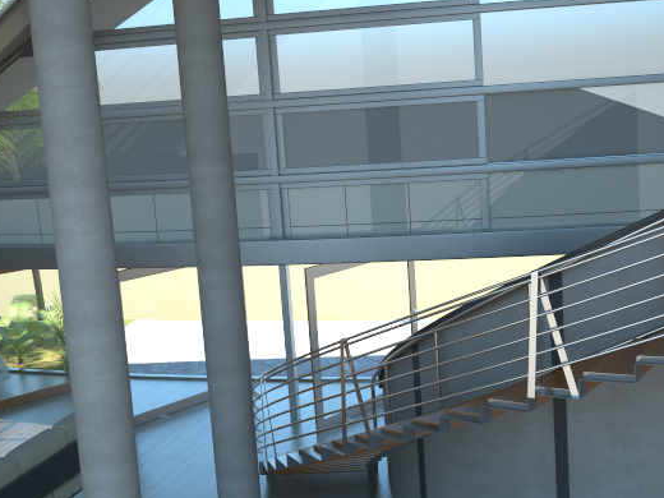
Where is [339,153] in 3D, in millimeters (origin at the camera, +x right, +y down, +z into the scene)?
(84, -1109, 13282)

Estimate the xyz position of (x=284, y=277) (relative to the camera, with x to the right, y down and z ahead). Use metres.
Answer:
(-0.57, 0.35, 13.62)

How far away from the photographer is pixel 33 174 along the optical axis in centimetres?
1460

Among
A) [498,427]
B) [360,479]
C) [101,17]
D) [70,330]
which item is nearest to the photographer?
[70,330]

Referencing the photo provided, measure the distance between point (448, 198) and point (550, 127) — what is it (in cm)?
140

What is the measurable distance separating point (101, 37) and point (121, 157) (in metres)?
1.46

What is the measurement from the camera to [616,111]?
12644 millimetres

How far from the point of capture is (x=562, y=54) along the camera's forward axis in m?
12.6

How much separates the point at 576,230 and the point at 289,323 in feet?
11.8

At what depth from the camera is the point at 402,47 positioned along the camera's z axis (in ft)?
42.4

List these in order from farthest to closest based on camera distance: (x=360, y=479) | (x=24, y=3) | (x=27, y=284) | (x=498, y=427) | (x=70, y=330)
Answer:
(x=27, y=284) → (x=24, y=3) → (x=360, y=479) → (x=498, y=427) → (x=70, y=330)

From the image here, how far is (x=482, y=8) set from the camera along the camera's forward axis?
41.5 ft

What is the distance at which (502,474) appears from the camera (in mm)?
8962

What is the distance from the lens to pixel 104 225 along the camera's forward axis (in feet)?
24.0

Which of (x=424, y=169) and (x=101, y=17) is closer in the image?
(x=424, y=169)

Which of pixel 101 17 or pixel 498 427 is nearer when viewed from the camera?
pixel 498 427

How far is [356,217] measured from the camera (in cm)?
1334

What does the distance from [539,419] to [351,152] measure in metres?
5.41

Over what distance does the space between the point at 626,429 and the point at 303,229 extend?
6135 millimetres

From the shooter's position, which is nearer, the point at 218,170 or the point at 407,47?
the point at 218,170

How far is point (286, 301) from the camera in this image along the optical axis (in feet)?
44.8

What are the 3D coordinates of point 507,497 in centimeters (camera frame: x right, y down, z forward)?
(140, 198, 896)

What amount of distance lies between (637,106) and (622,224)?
51.7 inches
